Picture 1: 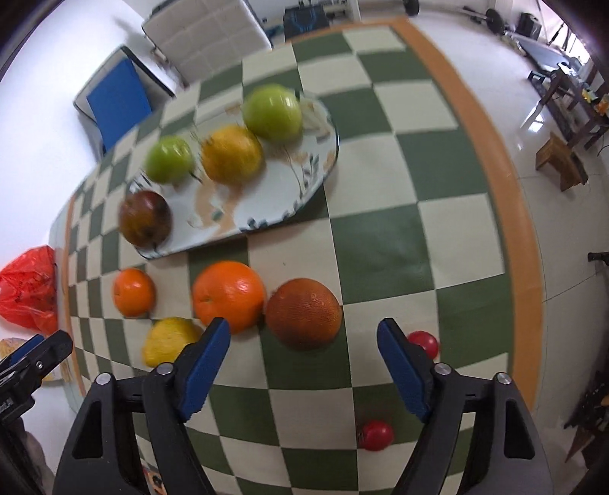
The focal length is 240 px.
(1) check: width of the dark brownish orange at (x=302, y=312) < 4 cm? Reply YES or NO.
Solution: NO
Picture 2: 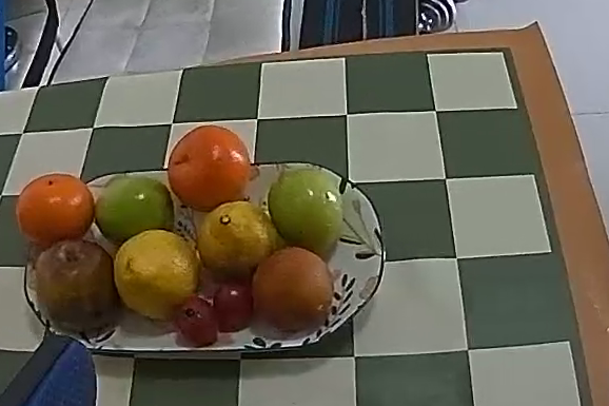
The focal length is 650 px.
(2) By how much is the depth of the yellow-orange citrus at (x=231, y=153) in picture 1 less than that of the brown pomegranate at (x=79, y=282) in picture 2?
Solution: 23.5 cm
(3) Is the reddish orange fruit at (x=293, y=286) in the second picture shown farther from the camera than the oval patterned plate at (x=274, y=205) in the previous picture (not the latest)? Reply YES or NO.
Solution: YES
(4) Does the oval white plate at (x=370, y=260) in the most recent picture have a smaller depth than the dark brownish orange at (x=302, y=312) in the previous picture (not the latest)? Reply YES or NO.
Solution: NO
